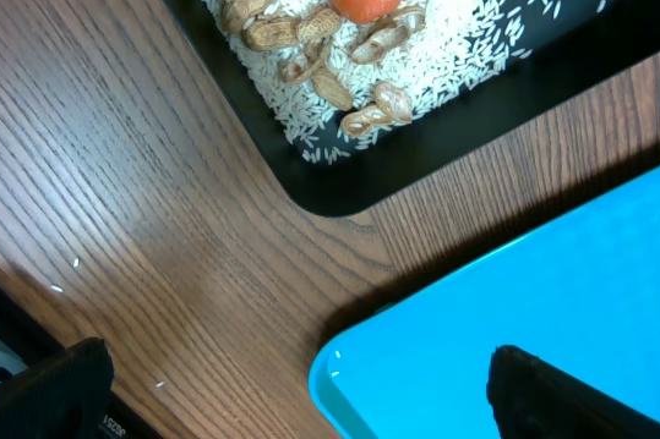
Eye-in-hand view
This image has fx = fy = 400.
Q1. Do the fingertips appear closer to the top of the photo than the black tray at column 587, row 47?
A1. no

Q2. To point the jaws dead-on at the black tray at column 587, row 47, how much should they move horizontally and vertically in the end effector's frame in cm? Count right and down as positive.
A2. 12.5, -6.5

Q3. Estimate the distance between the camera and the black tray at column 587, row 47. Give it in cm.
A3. 17.1

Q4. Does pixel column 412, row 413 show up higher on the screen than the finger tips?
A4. no

